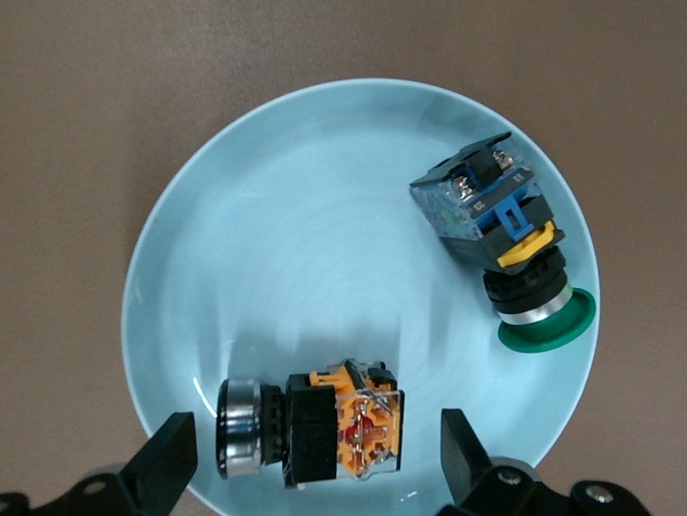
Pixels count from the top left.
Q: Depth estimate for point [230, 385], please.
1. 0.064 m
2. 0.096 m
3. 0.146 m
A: 3. 0.146 m
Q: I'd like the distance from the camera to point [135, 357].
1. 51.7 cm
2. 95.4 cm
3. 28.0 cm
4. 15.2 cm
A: 4. 15.2 cm
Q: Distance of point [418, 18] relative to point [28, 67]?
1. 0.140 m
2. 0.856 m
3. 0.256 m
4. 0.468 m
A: 1. 0.140 m
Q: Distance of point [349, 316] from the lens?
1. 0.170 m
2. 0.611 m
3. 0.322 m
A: 1. 0.170 m
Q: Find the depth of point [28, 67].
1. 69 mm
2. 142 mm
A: 2. 142 mm
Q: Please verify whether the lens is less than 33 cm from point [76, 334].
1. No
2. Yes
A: 2. Yes
